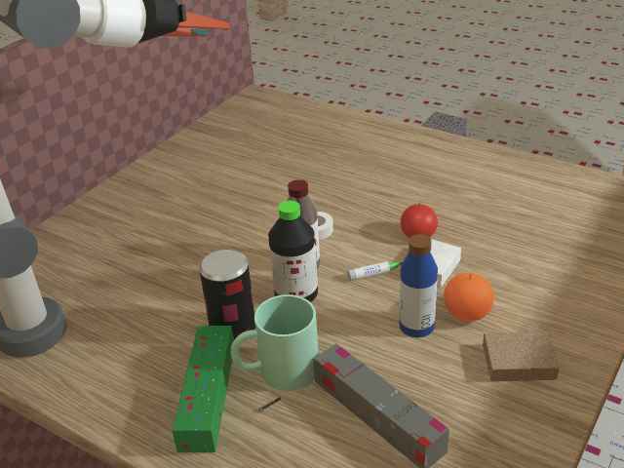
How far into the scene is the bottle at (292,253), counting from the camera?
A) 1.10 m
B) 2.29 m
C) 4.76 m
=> A
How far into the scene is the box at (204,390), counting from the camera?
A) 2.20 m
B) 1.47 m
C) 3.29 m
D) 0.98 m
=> D
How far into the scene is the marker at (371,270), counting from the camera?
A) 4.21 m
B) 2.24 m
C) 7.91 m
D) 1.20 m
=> D
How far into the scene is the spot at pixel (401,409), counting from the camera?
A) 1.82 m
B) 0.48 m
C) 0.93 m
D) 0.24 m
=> C
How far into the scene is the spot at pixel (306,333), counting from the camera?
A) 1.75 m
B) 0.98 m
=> B
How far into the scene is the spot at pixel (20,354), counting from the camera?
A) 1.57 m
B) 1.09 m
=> B
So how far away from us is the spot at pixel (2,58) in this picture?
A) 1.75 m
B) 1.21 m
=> B
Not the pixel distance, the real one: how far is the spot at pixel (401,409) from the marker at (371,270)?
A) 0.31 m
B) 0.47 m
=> A
